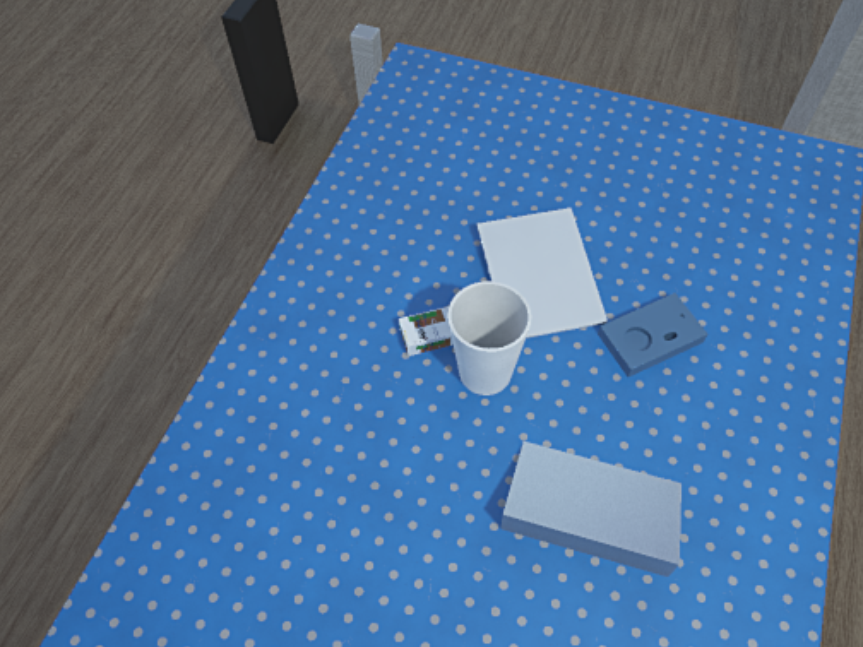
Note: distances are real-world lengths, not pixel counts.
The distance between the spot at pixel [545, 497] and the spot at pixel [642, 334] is 22.5 centimetres.
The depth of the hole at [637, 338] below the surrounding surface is 0.7 centimetres.
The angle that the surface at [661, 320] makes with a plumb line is 90°.
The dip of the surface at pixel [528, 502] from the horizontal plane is 24°.
